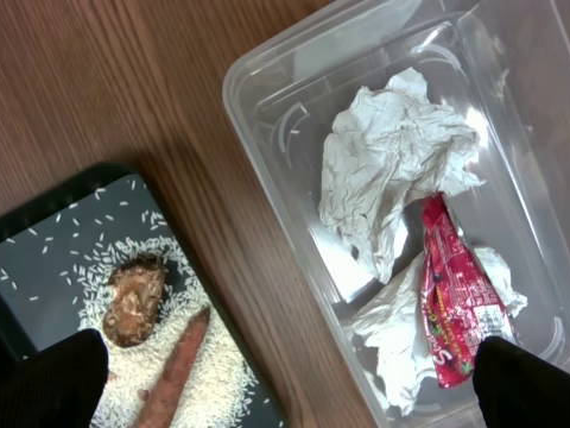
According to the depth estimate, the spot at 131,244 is 299 mm from the camera.
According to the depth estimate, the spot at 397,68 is 285 mm from the camera.
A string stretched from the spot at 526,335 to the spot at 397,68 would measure 242 mm.
